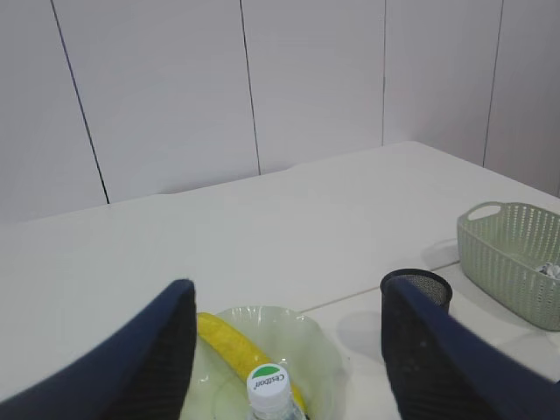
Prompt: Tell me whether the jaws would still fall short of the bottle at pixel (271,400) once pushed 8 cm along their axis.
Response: yes

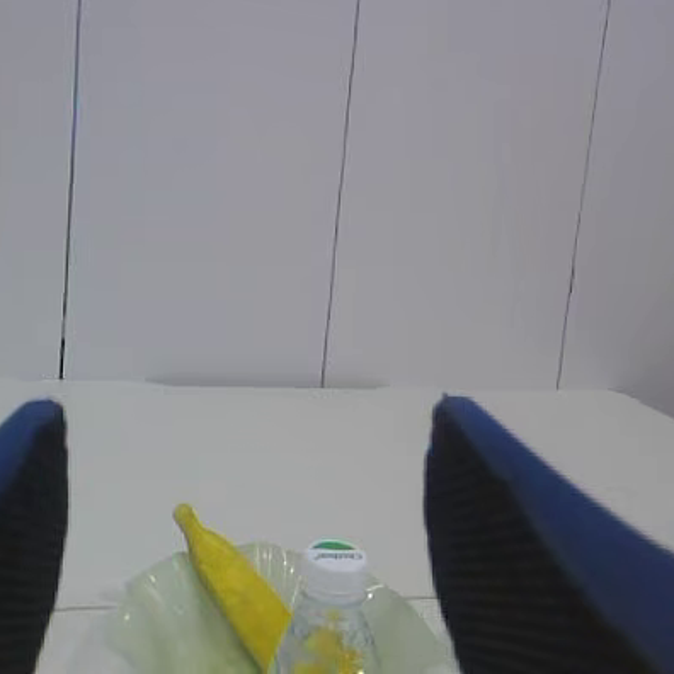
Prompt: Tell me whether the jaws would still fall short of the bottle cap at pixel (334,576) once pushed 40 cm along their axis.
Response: no

